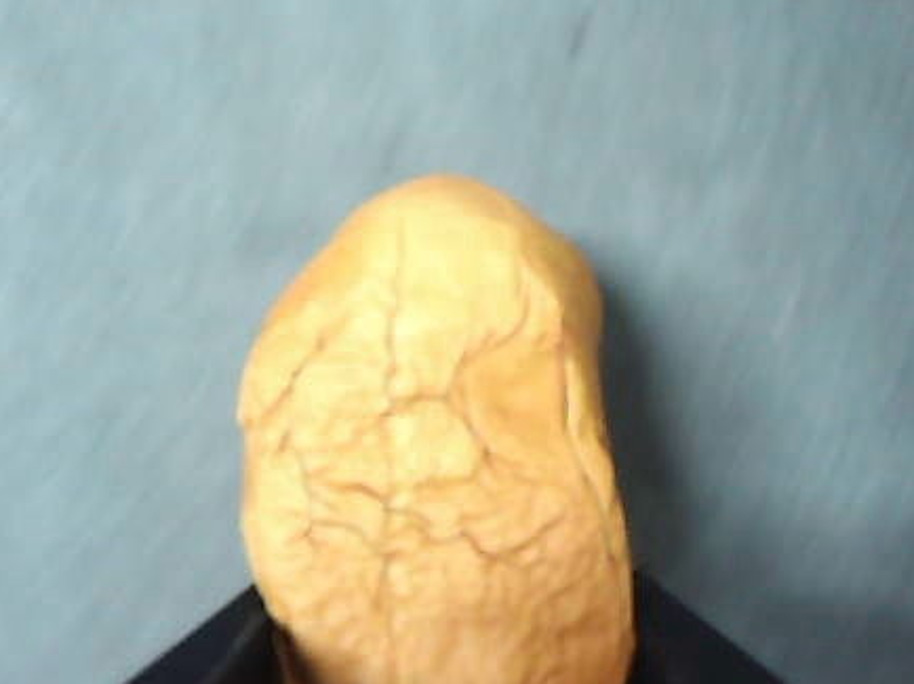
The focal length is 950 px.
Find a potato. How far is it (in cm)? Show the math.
Location: (436, 527)
Edge pixels: (247, 549), (620, 508)
Size in the image = sqrt((620 - 247)**2 + (549 - 508)**2) = 375 px
Actual size ~ 4.3 cm
Depth = focal length * actual size / size in the image = 950 * 4.3 / 375 = 10.9 cm
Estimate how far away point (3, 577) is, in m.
0.16
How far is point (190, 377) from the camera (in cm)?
16.0
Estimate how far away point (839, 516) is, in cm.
14.9
